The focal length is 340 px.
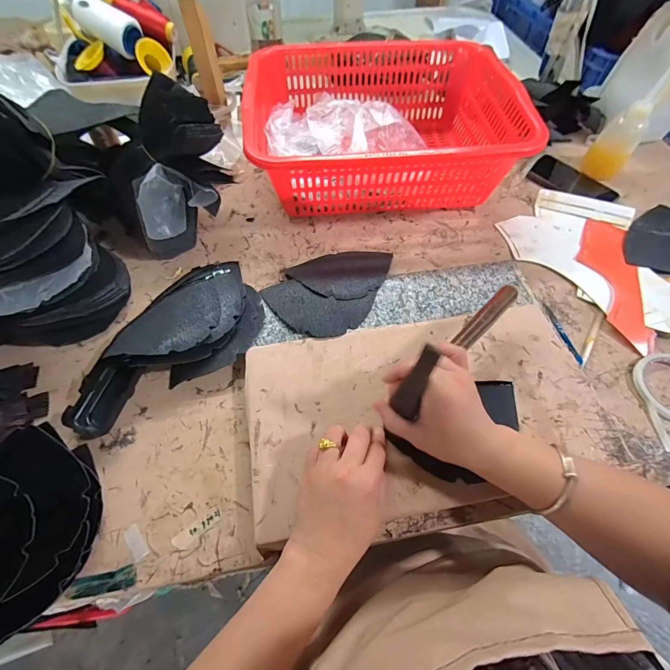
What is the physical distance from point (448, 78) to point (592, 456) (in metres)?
0.678

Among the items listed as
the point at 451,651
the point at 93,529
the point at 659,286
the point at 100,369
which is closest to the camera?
the point at 451,651

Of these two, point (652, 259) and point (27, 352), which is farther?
point (652, 259)

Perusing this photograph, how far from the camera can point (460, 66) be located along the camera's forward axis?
619 mm

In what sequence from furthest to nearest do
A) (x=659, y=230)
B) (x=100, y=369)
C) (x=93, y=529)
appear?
(x=659, y=230)
(x=100, y=369)
(x=93, y=529)

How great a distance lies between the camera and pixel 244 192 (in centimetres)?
60.6

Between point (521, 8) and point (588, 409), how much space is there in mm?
1117

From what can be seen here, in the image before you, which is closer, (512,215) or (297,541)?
(297,541)

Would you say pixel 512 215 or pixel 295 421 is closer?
pixel 295 421

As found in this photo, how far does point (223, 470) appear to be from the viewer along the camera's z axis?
0.372 m

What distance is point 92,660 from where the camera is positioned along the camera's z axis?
825 mm

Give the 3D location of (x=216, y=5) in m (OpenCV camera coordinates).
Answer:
(-0.249, -0.695, 0.724)

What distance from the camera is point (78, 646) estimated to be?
82.8 centimetres

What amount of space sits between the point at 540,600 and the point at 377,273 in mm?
382

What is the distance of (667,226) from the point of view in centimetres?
55.0

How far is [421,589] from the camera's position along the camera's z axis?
29.9 centimetres

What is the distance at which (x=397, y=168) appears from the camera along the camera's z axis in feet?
1.592

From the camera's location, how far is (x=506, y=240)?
1.817 ft

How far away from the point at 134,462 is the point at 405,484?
29.3 centimetres

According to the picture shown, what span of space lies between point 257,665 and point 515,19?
56.08 inches

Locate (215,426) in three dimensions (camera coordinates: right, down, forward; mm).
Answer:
(-138, 106, 398)

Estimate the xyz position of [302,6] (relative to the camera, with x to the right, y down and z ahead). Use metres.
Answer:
(-0.158, -1.592, 1.661)

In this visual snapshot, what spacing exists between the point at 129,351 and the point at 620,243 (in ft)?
2.341
